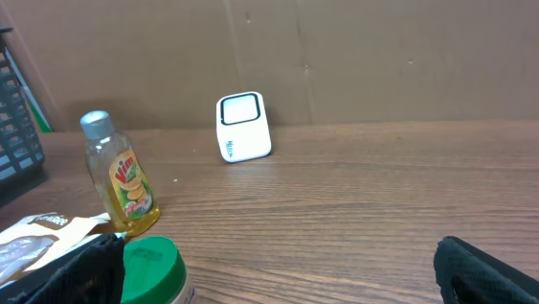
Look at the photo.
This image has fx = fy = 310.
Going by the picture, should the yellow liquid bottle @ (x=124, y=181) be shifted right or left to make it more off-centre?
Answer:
left
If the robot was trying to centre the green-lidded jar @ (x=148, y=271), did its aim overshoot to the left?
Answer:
no
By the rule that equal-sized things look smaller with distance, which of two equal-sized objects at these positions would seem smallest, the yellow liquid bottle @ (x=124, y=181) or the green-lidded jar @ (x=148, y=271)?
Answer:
the yellow liquid bottle
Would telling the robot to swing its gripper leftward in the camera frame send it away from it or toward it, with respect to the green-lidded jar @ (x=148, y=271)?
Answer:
toward it
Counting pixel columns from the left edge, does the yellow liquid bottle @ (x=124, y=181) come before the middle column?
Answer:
yes
